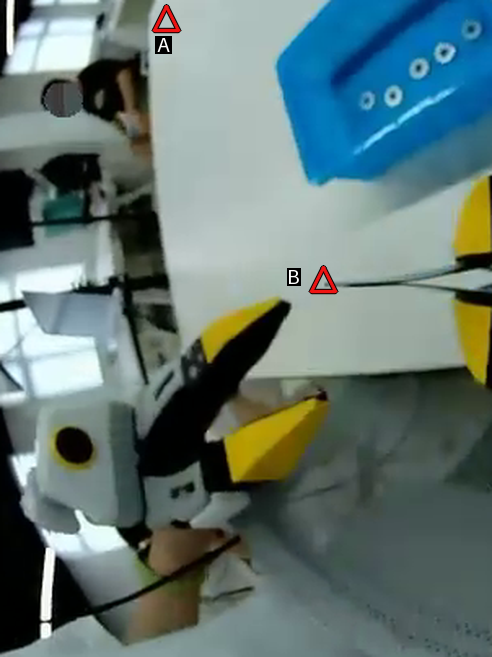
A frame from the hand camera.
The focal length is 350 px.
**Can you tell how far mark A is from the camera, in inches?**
Around 24.2in.

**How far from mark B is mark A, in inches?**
Around 34.0in.

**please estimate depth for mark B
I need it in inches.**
Around 12.0in.

